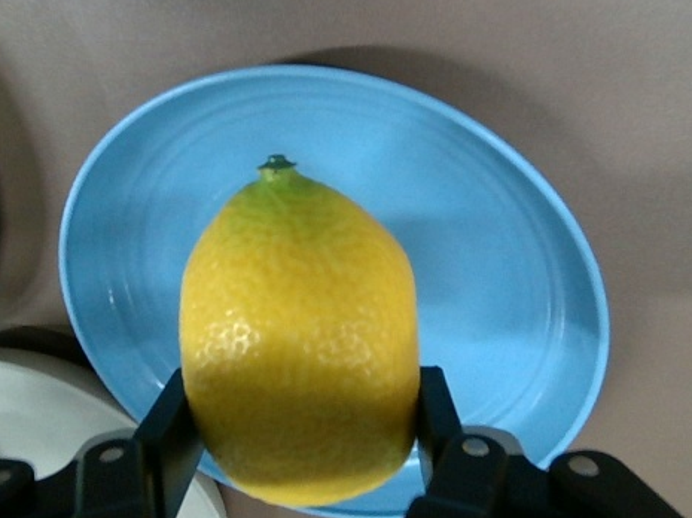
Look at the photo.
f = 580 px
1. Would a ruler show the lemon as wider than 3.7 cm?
Yes.
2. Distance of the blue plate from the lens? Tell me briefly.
Somewhere near 19.4 cm.
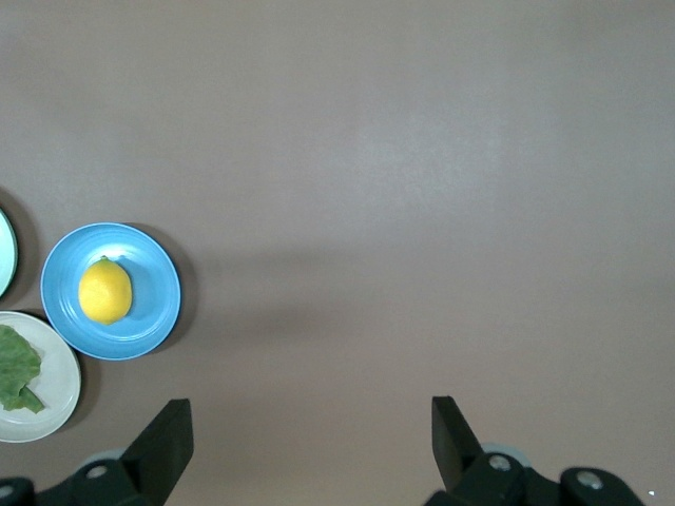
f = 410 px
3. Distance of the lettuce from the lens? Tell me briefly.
Somewhere near 59.6 cm.
